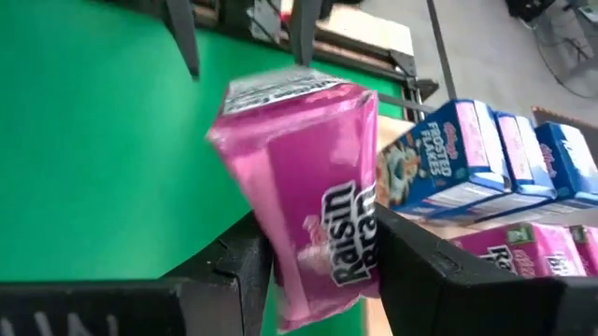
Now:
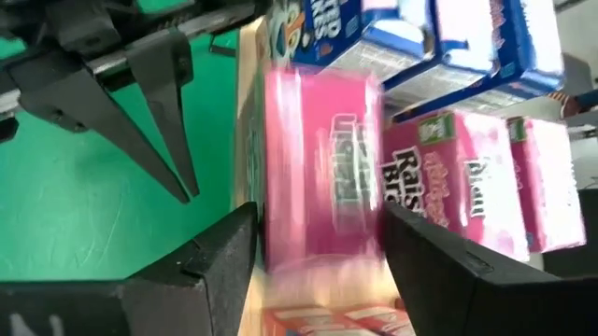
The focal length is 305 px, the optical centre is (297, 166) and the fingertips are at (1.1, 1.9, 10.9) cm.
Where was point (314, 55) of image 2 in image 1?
[430, 183]
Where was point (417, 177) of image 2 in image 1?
[510, 266]
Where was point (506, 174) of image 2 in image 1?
[577, 266]
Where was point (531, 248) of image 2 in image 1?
out of view
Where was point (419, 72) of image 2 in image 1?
[501, 197]
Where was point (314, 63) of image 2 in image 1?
[431, 188]
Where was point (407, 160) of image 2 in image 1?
[501, 253]
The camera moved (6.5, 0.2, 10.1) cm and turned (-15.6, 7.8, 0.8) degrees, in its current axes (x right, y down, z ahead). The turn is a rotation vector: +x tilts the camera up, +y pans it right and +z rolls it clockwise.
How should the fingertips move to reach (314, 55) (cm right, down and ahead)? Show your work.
In image 1: (430, 183)
Lens distortion: small
With the camera's turn undone = (430, 183) rotated by (15.6, -7.8, -0.8) degrees = (385, 98)
Shift in x = 385 − 314 = 71 px
Pixels from centre = 385 − 297 = 88 px
Depth = (focal length × move right − pixels from centre × move ahead) ÷ shift = (305 × 6.5 − 88 × 10.1) ÷ 71 = (1982.5 − 888.8) ÷ 71 = 1093.7 ÷ 71 = 15.4 cm
Right of the camera = (x − centre x) × depth ÷ focal length = (314 − 297) × 15.4 ÷ 305 = 0.9 cm
Down from the camera = (y − centre y) × depth ÷ focal length = (55 − 166) × 15.4 ÷ 305 = -5.6 cm
Offset = (right, down, depth) − fingertips = (0.9, -5.6, 15.4) − (1.1, 1.9, 10.9) = (-0.2, -7.5, 4.5) cm
If I closed now, would that point be between the fingertips? no
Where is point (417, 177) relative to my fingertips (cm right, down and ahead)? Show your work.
In image 1: (510, 266)
Lens distortion: small, but the shift is too small to rely on once the turn is undone
Depth ≈ 14.8 cm
Right of the camera = (x − centre x) × depth ÷ focal length = (417 − 297) × 14.8 ÷ 305 = 5.8 cm
Down from the camera = (y − centre y) × depth ÷ focal length = (177 − 166) × 14.8 ÷ 305 = 0.5 cm
Offset = (right, down, depth) − fingertips = (5.8, 0.5, 14.8) − (1.1, 1.9, 10.9) = (4.7, -1.4, 3.9) cm
If I closed now, would that point be between the fingertips? no
